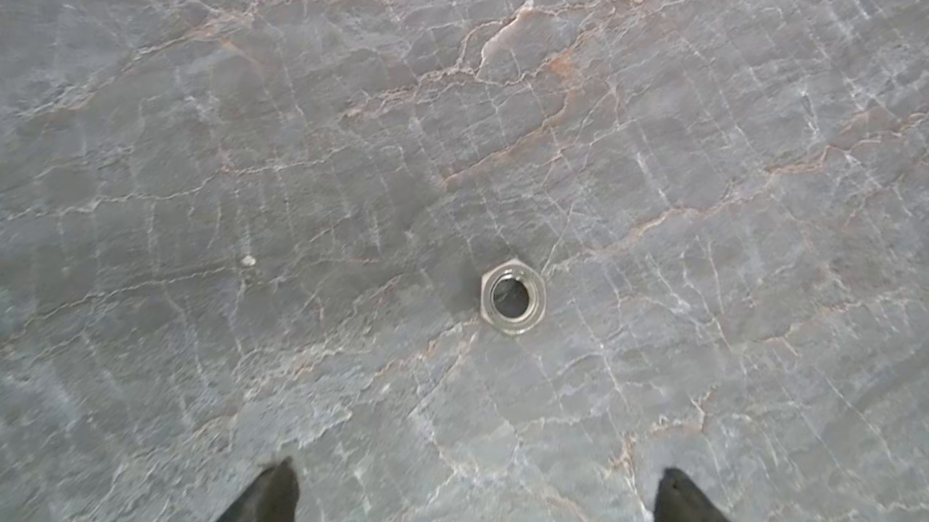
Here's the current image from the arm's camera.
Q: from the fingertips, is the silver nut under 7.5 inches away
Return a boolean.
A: True
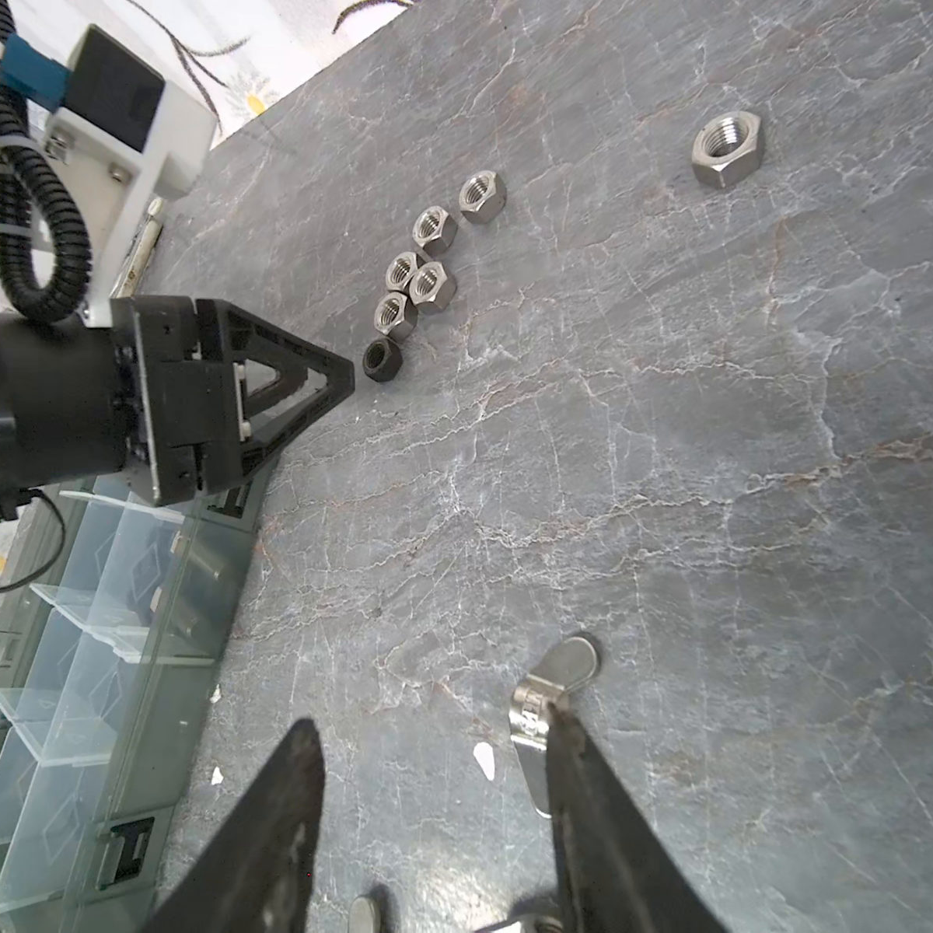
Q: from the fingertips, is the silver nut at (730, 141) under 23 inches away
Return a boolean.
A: True
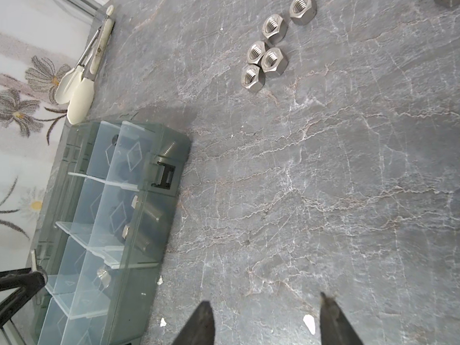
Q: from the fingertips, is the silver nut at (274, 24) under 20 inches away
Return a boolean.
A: True
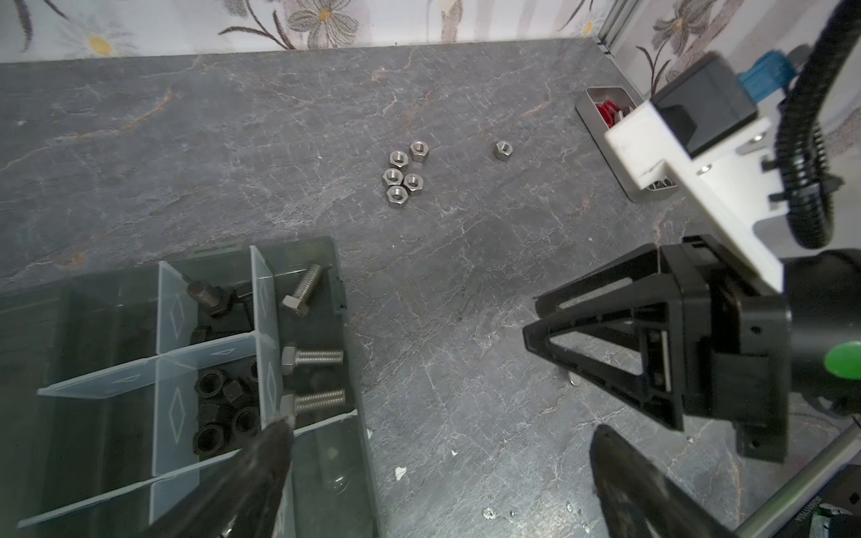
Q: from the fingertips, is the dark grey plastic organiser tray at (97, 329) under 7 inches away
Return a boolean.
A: False
